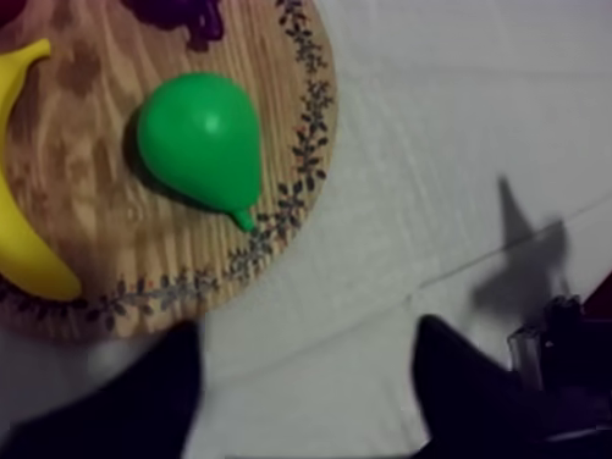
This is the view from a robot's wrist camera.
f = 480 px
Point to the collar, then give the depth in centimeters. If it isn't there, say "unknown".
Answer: unknown
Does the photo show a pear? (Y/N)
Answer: Y
